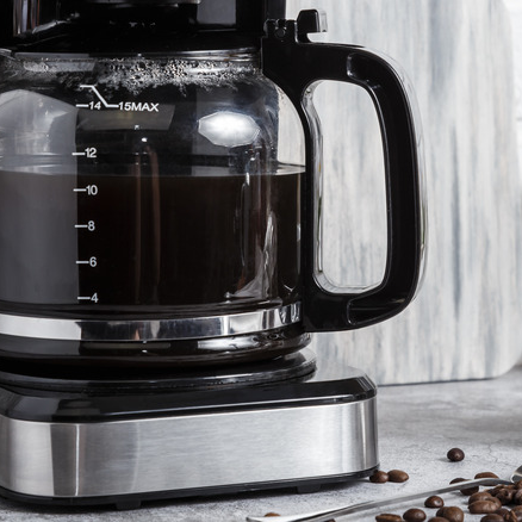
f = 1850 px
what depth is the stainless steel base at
73.7 cm.
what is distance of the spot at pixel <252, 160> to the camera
77.1 cm.
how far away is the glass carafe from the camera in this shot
74.8 cm.
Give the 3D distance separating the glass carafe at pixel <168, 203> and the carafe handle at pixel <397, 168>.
9.9 cm.
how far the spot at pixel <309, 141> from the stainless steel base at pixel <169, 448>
14.4 cm.
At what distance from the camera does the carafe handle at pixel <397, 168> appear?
77.9 cm.
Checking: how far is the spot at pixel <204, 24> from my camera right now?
76.8 cm.
